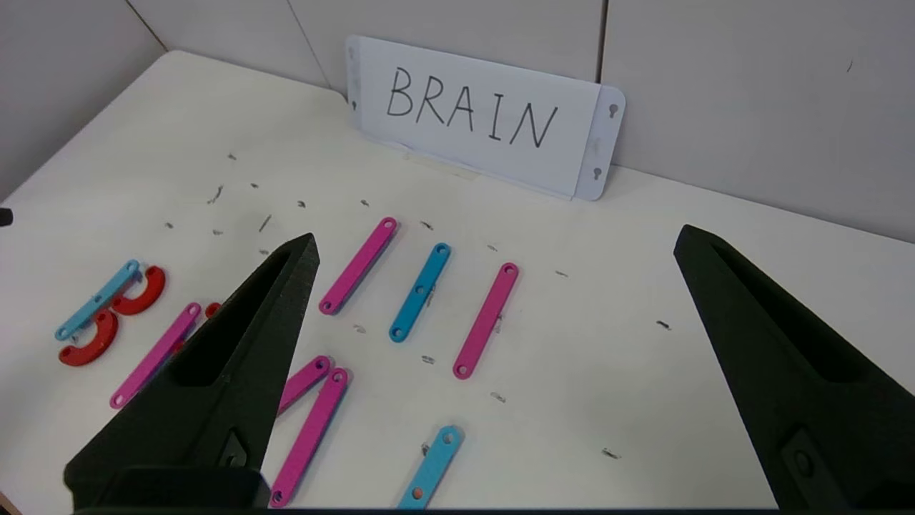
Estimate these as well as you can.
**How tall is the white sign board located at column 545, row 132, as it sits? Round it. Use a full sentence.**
As it sits, the white sign board located at column 545, row 132 is 10 cm tall.

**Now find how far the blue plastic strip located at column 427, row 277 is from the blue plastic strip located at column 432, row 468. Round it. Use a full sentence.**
The distance of the blue plastic strip located at column 432, row 468 from the blue plastic strip located at column 427, row 277 is about 19 cm.

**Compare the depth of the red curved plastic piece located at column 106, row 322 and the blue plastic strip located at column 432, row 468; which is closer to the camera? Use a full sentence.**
Of the red curved plastic piece located at column 106, row 322 and the blue plastic strip located at column 432, row 468, the camera is closer to the blue plastic strip.

